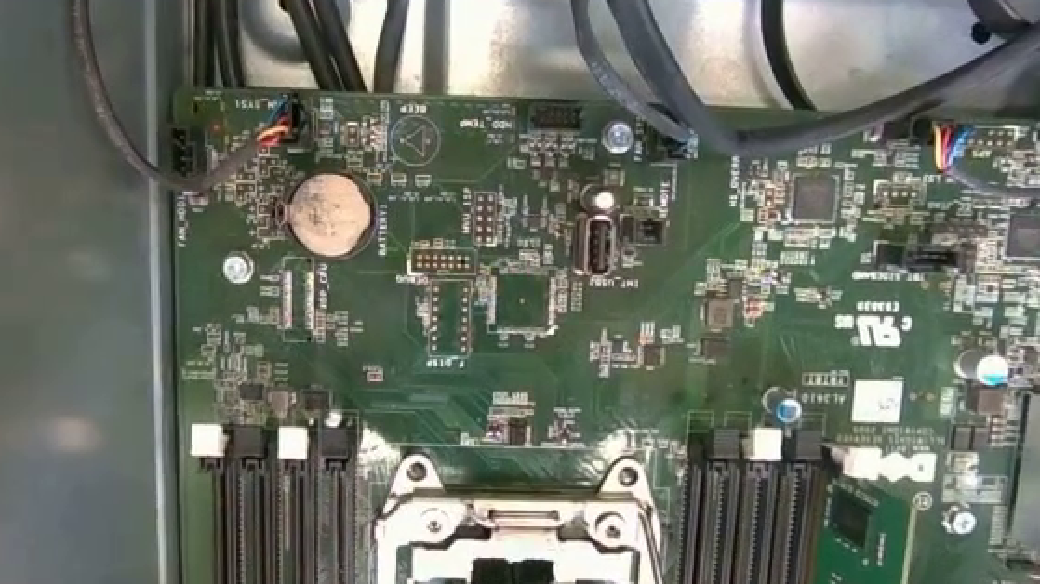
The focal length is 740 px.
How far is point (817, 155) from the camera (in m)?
0.187
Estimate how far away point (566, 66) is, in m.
0.195
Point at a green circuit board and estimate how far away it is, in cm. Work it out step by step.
Pixel: (531, 294)
Opposite edges: (176, 336), (1017, 434)
Apparent span = sqrt((1017 - 176)**2 + (434 - 336)**2) = 847 px
Physical span ~ 22.5 cm
Depth = focal length * physical span / apparent span = 740 * 22.5 / 847 = 19.7 cm
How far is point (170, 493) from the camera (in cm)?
19.0
